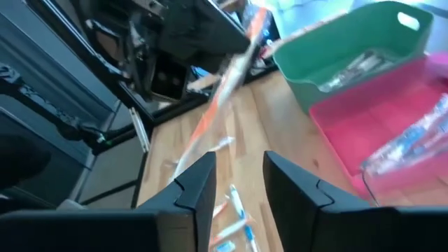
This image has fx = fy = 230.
Depth to the pink bin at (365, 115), please. Report lengths in centimetres.
Answer:
45.4
how far is the pink bin off the gripper centerline, left or right in centimetres?
Answer:
right: 27.3
